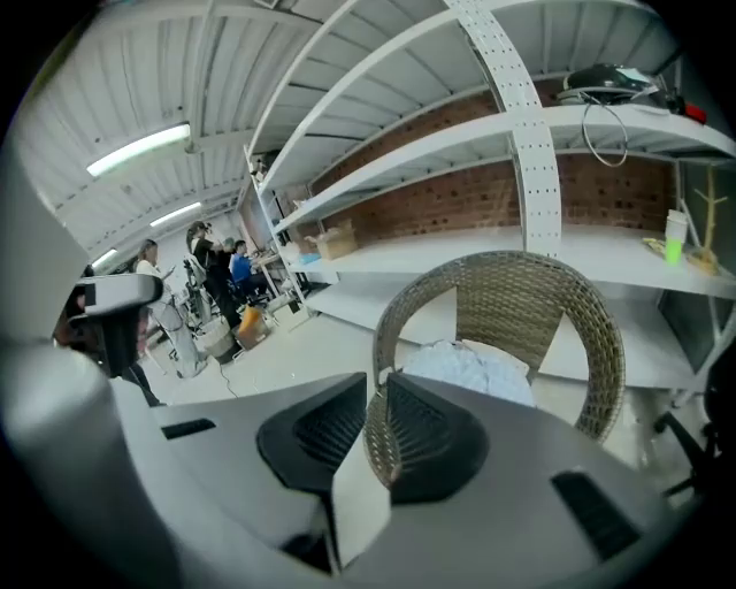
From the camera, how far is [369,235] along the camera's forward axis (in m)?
1.667

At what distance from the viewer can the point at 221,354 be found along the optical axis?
138.5 cm

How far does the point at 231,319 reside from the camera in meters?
1.785

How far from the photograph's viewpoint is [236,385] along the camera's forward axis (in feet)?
3.638

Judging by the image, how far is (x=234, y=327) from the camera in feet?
5.901

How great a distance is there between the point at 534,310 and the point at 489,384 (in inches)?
7.76

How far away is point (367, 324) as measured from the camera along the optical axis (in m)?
1.197

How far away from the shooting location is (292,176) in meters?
1.348

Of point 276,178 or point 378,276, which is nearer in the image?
point 276,178

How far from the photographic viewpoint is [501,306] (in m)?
0.385

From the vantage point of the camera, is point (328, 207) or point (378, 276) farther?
point (378, 276)

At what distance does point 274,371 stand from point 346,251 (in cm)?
111.7

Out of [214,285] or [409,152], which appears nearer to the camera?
[409,152]

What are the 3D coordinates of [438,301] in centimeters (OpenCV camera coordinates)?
(44.1, 7.6, 115.3)

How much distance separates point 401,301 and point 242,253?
121.45 inches

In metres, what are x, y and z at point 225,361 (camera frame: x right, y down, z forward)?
(-1.571, 0.750, 1.430)

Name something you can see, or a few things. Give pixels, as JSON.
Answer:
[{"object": "wicker chair", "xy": [598, 345]}]

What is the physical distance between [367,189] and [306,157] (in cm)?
55.3
